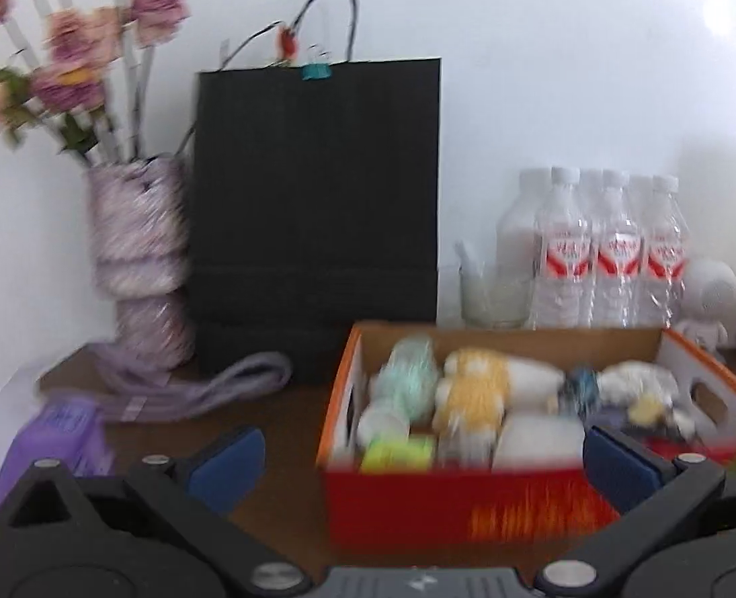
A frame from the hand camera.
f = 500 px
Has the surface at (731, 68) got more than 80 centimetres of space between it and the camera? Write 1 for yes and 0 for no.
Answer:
0
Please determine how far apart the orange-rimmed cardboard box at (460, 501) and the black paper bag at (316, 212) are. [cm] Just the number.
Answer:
29.7
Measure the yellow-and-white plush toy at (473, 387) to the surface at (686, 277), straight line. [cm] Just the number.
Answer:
32.6
